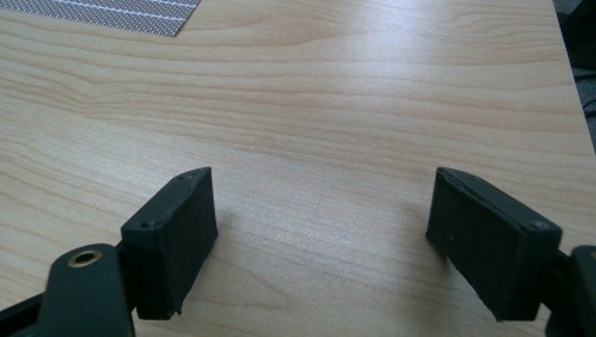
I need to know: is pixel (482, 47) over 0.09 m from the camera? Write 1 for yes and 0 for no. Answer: 1
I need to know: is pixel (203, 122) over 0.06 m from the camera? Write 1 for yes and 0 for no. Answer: 1
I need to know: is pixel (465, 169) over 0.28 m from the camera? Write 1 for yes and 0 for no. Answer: 0
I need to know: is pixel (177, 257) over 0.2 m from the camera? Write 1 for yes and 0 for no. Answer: 0
